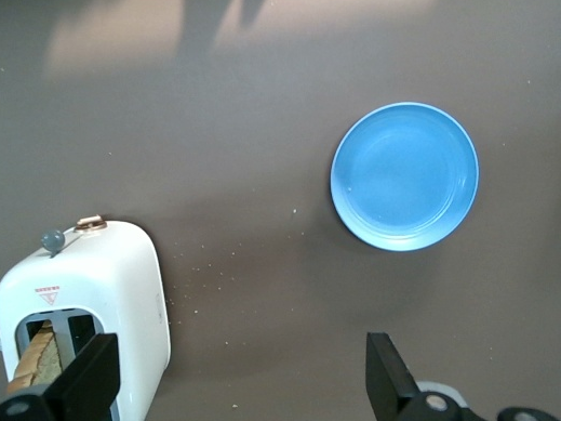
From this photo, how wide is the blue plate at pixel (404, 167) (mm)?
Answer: about 196 mm
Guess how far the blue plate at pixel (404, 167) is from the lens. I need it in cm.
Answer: about 57 cm
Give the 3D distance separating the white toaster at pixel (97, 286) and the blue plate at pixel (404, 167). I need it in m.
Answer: about 0.40 m
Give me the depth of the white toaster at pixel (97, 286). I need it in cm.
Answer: about 41 cm
